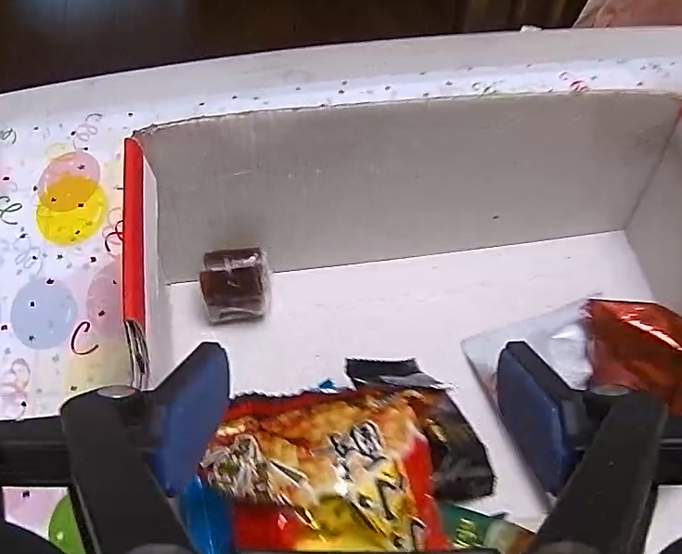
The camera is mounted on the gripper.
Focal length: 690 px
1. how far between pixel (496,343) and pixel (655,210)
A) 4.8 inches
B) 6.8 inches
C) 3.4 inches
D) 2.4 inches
A
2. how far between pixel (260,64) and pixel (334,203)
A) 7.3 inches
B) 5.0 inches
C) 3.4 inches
A
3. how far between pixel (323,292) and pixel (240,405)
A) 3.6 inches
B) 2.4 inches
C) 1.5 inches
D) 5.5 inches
D
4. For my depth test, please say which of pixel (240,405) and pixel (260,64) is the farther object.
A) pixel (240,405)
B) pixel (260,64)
B
